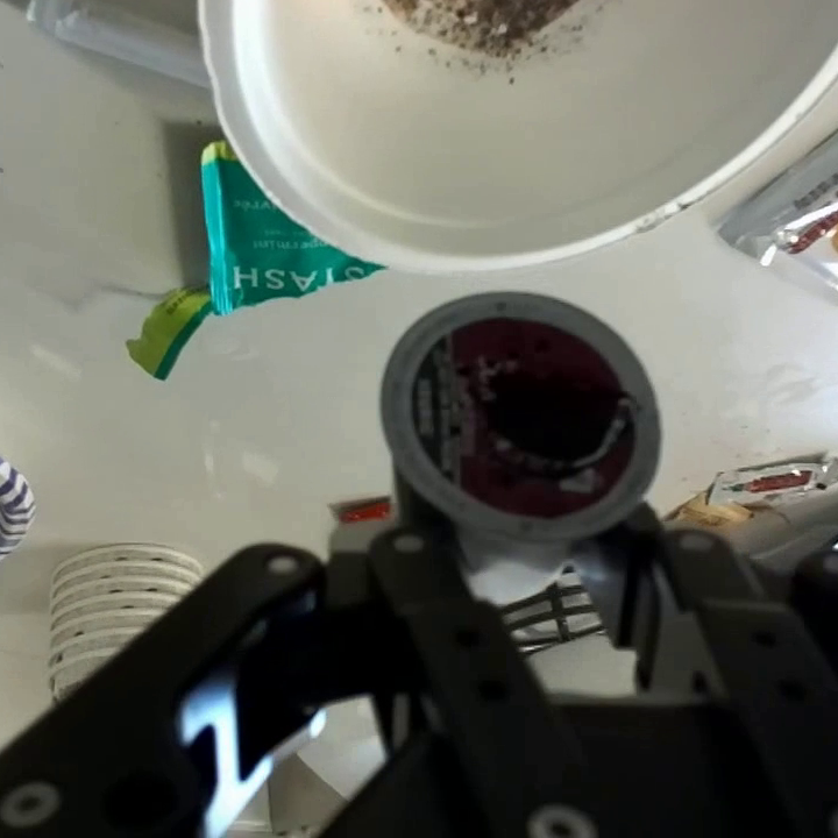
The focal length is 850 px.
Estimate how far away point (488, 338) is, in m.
0.15
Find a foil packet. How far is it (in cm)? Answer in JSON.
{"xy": [765, 484], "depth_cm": 51.2}
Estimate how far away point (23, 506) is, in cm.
35.6
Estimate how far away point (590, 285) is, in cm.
34.4
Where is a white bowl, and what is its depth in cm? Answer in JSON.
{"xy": [455, 161], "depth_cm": 25.1}
